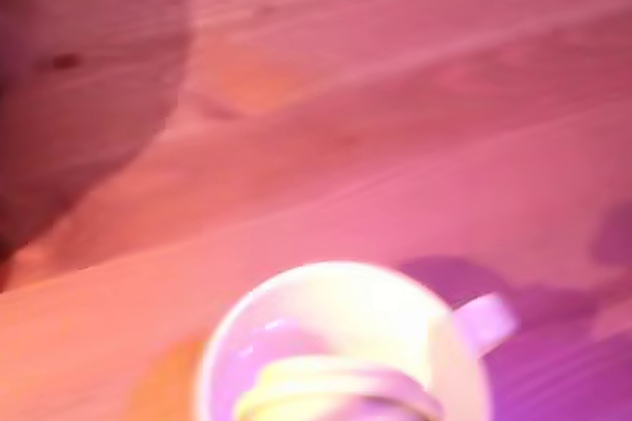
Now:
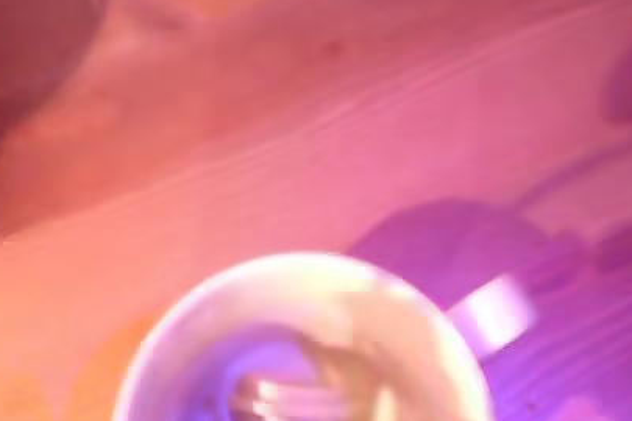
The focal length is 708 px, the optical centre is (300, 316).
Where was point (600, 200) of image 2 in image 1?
[563, 263]
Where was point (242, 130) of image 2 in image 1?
[279, 195]
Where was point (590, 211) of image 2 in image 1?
[556, 271]
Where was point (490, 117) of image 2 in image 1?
[475, 196]
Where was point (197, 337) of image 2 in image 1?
[256, 318]
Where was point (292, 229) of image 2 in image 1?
hidden
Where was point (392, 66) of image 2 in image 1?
[398, 154]
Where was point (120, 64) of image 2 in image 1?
[186, 142]
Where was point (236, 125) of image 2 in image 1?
[275, 191]
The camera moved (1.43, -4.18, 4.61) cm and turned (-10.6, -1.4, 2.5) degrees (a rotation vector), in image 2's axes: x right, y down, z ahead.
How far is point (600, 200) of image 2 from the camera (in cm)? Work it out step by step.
In image 1: (563, 263)
Lens distortion: small
Corrected for the turn = (563, 263) rotated by (10.6, 1.4, -2.5) degrees = (587, 114)
Disparity in y = 114 - 200 = -86 px
Pixels from centre = 114 - 316 = -202 px
Depth = (focal length × move down - pixels from centre × move ahead) / disparity = (708 × (-4.18) - (-202) × 4.61) / (-86) = (-2959.44 - (-931.22)) / (-86) = -2028.22 / (-86) = 23.6 cm
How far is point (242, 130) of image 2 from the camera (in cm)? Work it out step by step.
In image 1: (279, 195)
Lens distortion: small
Corrected for the turn = (279, 195) rotated by (10.6, 1.4, -2.5) degrees = (287, 55)
Disparity in y = 55 - 130 = -75 px
Pixels from centre = 55 - 316 = -261 px
Depth = (focal length × move down - pixels from centre × move ahead) / disparity = (708 × (-4.18) - (-261) × 4.61) / (-75) = (-2959.44 - (-1203.21)) / (-75) = -1756.23 / (-75) = 23.4 cm
